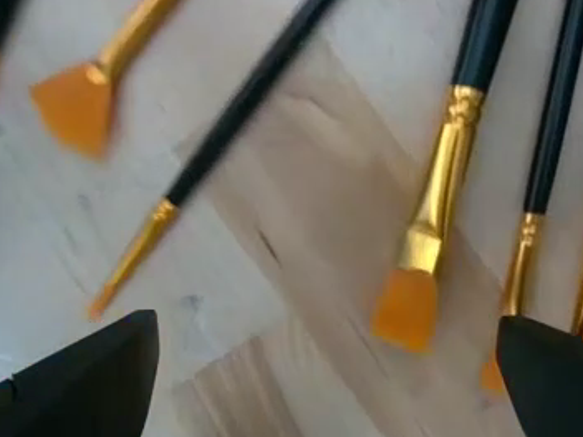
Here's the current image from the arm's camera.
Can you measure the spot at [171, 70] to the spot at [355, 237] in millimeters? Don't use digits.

fifty-seven millimetres

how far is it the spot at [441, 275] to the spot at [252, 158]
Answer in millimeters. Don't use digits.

fifty-one millimetres

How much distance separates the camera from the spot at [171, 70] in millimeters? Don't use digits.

one hundred twenty-four millimetres

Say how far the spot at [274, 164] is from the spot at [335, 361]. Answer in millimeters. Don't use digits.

forty-nine millimetres

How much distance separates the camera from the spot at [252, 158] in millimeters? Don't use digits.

one hundred twenty-four millimetres

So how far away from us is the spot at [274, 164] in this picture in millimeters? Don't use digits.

one hundred twenty-three millimetres

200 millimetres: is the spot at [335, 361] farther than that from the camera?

nope

